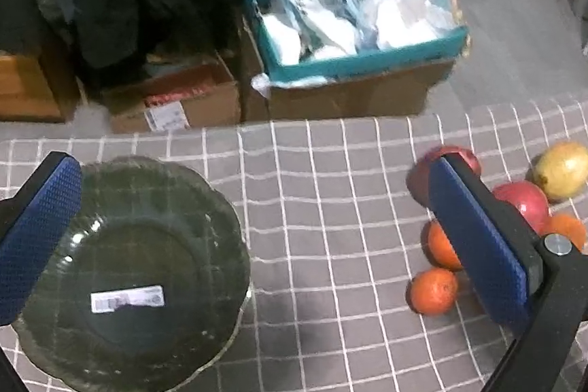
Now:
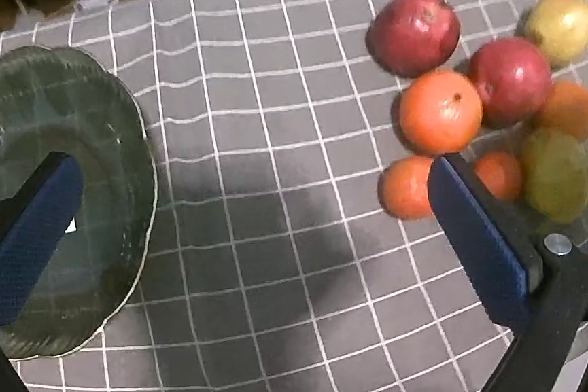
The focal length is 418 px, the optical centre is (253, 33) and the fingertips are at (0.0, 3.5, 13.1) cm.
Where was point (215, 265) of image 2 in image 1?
[282, 339]
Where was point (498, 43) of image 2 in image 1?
[510, 184]
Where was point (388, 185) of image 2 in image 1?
[415, 289]
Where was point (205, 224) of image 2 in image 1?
[277, 309]
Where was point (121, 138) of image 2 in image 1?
[214, 238]
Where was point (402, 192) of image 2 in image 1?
[425, 294]
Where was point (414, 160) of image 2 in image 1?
[437, 271]
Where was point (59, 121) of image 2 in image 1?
[155, 217]
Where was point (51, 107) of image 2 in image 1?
[151, 206]
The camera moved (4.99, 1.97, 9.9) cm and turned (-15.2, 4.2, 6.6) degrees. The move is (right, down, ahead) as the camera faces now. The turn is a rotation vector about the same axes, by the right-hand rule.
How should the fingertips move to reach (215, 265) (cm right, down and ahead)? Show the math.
In image 1: (282, 339)
Lens distortion: too large to triangulate
Depth ≈ 24.0 cm
Right of the camera ≈ -2.4 cm
Down from the camera ≈ 15.0 cm
Offset = (right, down, depth) - fingertips = (-2.4, 15.0, 24.0) - (0.0, 3.5, 13.1) = (-2.4, 11.5, 10.9) cm
Would closing now pinch that exact spot? no
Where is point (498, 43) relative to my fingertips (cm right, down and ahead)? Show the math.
In image 1: (510, 184)
Lens distortion: too large to triangulate
Depth ≈ 29.8 cm
Right of the camera ≈ 20.0 cm
Down from the camera ≈ 0.7 cm
Offset = (right, down, depth) - fingertips = (20.0, 0.7, 29.8) - (0.0, 3.5, 13.1) = (20.0, -2.8, 16.7) cm
Would closing now pinch that exact spot? no
